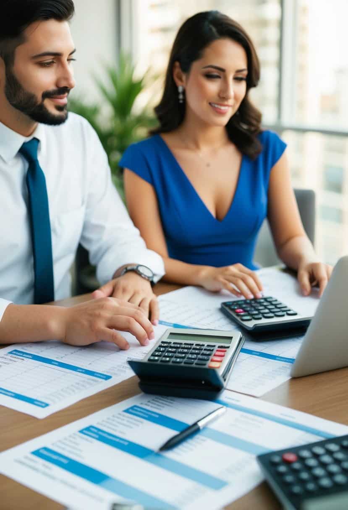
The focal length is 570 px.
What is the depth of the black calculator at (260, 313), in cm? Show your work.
Edge pixels: (220, 307), (311, 318)
True span parallel to the image plane ≈ 18.9 cm
Span in the image = √((311 - 220)² + (318 - 307)²) = 92 px
Depth = focal length × true span / span in the image = 570 × 18.9 / 92 = 117.1 cm
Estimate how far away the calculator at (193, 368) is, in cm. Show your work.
Edge pixels: (128, 360), (232, 370)
True span parallel to the image plane ≈ 16.3 cm
Span in the image = √((232 - 128)² + (370 - 360)²) = 104 px
Depth = focal length × true span / span in the image = 570 × 16.3 / 104 = 89.3 cm
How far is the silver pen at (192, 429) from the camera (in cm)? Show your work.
Edge pixels: (159, 451), (226, 408)
True span parallel to the image plane ≈ 10.9 cm
Span in the image = √((226 - 159)² + (451 - 408)²) = 80 px
Depth = focal length × true span / span in the image = 570 × 10.9 / 80 = 77.7 cm
